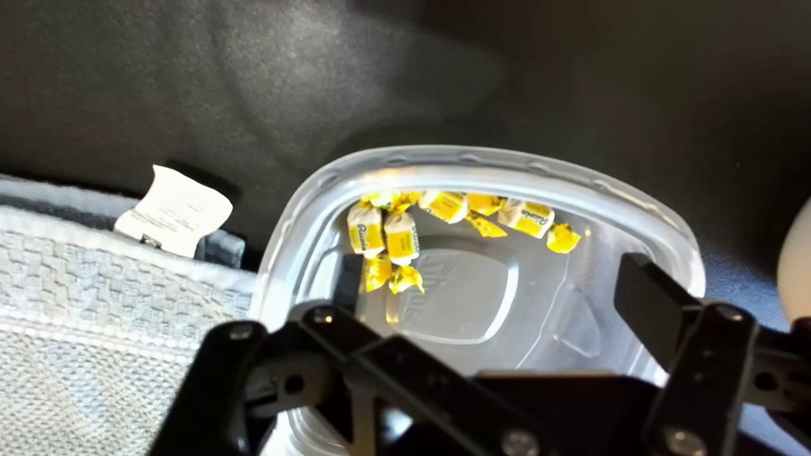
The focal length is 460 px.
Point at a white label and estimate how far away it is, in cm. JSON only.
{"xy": [184, 209], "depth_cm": 20.0}
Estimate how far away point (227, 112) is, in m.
0.194
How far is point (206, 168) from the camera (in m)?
0.204
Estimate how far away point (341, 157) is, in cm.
20.0
